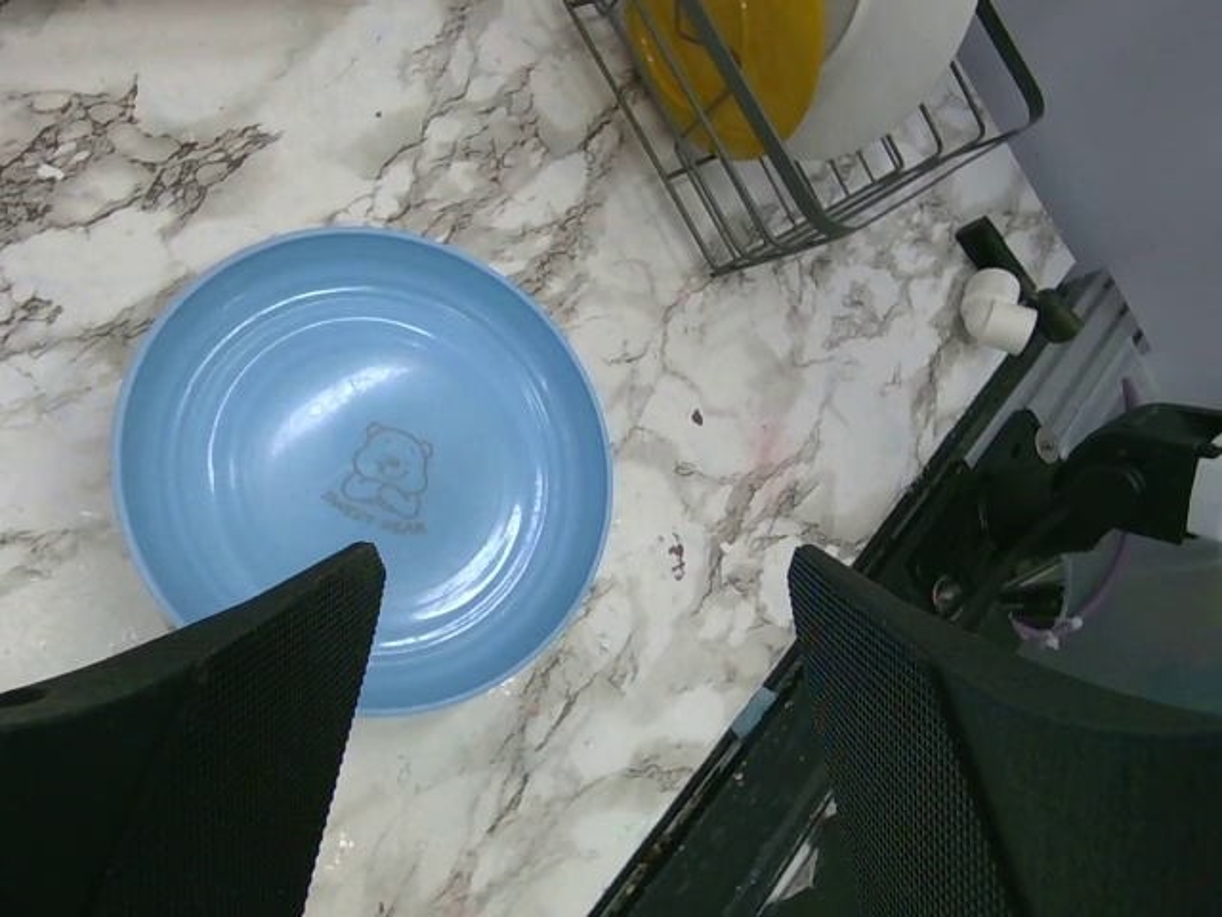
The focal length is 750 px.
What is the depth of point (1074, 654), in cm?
56.9
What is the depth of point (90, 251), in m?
0.299
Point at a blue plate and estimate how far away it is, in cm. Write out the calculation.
Location: (346, 386)
Endpoints: (138, 352), (595, 569)
Span in the image = sqrt((595 - 138)**2 + (569 - 352)**2) = 506 px
Real span ~ 19.7 cm
Depth = focal length * real span / span in the image = 750 * 19.7 / 506 = 29.2 cm
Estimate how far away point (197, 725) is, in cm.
8.5
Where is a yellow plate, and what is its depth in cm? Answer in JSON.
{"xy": [774, 37], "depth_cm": 35.7}
